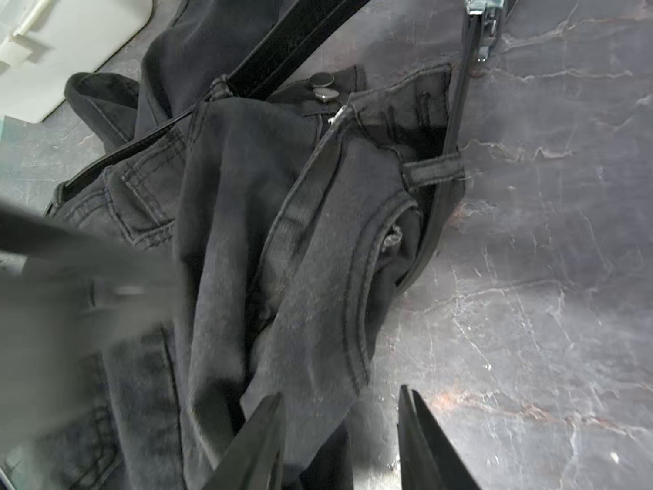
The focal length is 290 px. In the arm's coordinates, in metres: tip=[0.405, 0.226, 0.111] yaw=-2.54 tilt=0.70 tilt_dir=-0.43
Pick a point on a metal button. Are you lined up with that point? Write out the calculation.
Metal button: pixel (323, 79)
Going straight down, the gripper lands at: (400, 360)
Error right in the picture ≈ -0.049 m
Error up in the picture ≈ 0.182 m
Picture right, in the arm's axes = (cos(yaw), sin(yaw)) = (cos(-2.54), sin(-2.54)) = (-0.824, -0.566)
Picture up, in the arm's axes = (-sin(yaw), cos(yaw)) = (0.566, -0.824)
Move = error right × picture right + error up × picture up = -0.049 × (-0.824, -0.566) + 0.182 × (0.566, -0.824) = (0.143, -0.122) m
New position = tip + move = (0.405, 0.226) + (0.143, -0.122) = (0.548, 0.104) m
Distance to move = √(0.143² + (-0.122)²) = 0.188 m
Lined up (within 0.02 m)? 0.188 ≥ 0.02, so no
